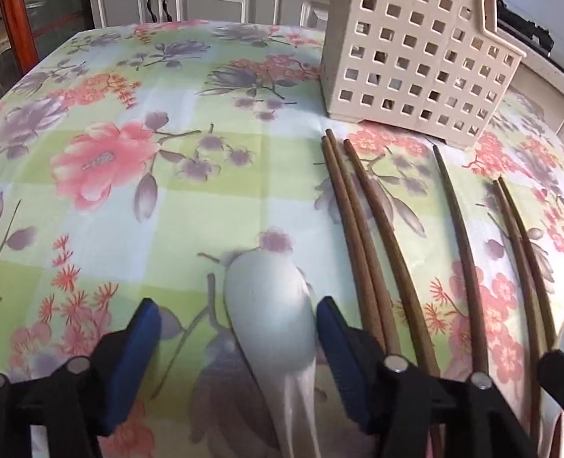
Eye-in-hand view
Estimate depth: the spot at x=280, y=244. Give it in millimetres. ~154 mm.
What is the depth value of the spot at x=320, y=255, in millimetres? ~153 mm.
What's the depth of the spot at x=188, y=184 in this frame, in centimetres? ~16.8 cm.
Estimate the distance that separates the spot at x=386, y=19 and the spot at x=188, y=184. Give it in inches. ~6.4 in.
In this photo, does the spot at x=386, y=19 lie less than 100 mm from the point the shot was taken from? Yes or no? No.
